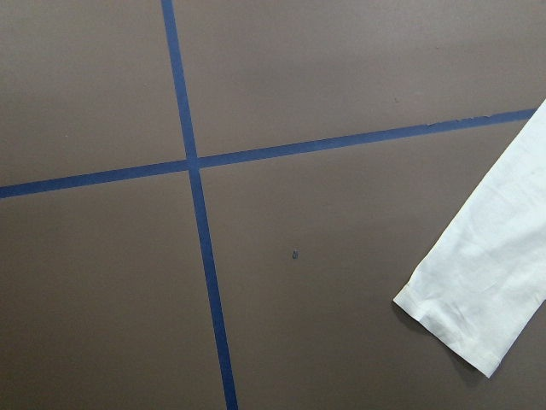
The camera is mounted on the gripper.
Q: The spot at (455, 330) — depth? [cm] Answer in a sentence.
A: The spot at (455, 330) has a depth from the camera of 38 cm.
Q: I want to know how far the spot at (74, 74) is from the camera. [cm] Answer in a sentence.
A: Measured from the camera, the spot at (74, 74) is 36 cm away.
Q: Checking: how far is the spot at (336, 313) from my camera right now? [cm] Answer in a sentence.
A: From the viewpoint of this photo, the spot at (336, 313) is 37 cm away.
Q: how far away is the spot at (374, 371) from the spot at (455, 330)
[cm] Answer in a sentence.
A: In the real scene, the spot at (455, 330) and the spot at (374, 371) are separated by 9 cm, point to point.
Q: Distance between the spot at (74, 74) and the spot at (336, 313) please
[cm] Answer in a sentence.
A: The Euclidean distance from the spot at (74, 74) to the spot at (336, 313) measures 32 cm.
